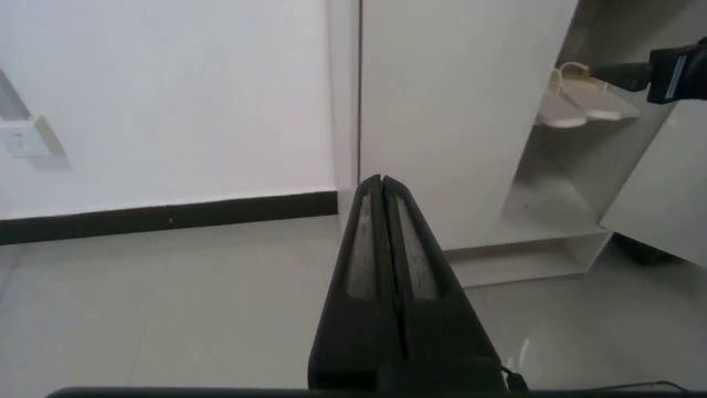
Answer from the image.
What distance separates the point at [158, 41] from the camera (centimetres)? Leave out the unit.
54.5
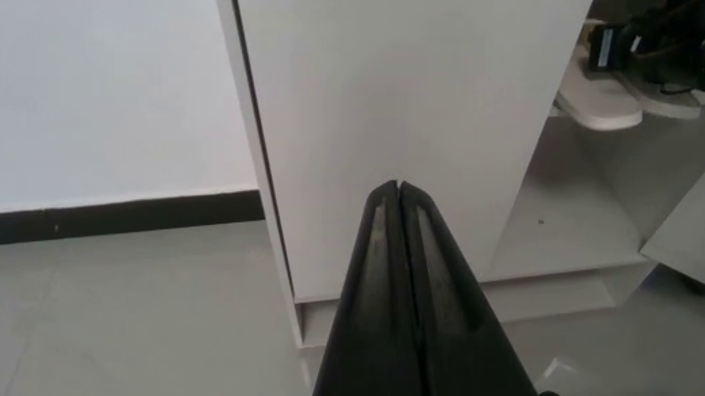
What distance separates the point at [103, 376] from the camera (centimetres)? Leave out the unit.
54.3
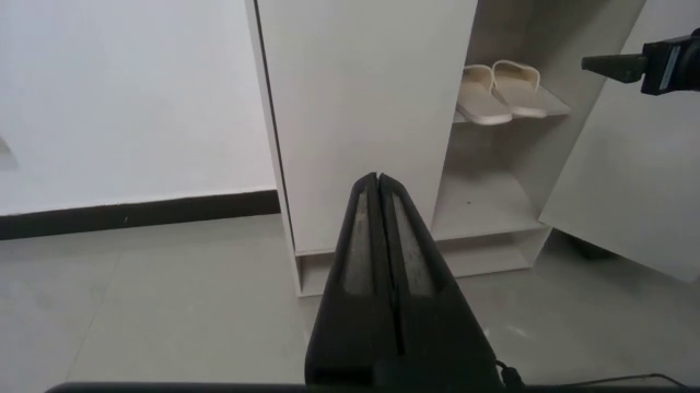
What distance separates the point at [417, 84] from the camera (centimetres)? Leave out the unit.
40.2
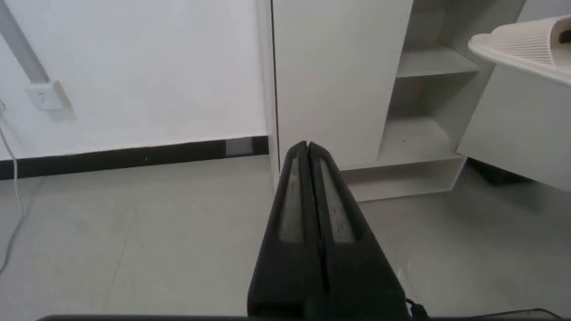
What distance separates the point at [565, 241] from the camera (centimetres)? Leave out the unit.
67.1
